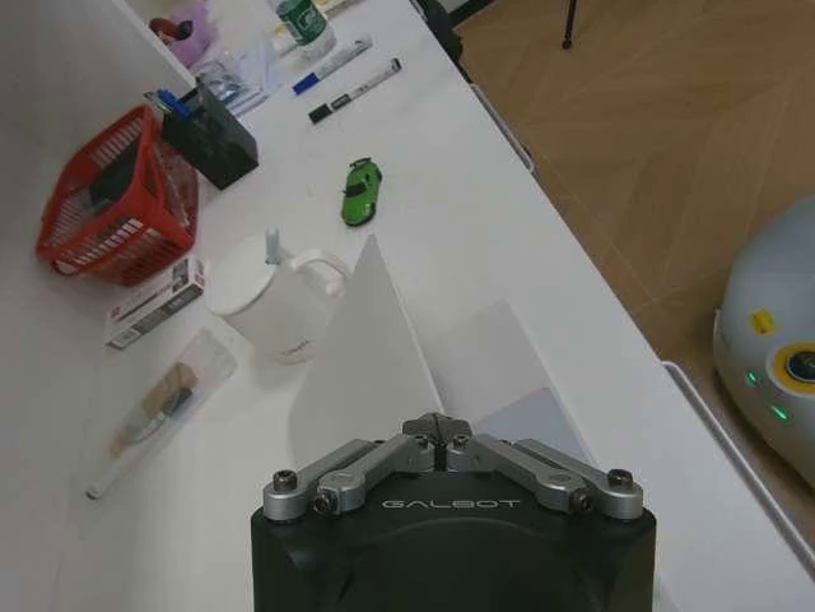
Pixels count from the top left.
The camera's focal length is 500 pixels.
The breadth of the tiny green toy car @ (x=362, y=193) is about 3.7 centimeters.
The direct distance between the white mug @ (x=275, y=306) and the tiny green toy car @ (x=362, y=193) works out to 17.4 centimeters.
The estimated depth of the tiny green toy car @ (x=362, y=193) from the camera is 53.2 centimeters.
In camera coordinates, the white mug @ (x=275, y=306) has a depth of 42.4 centimeters.
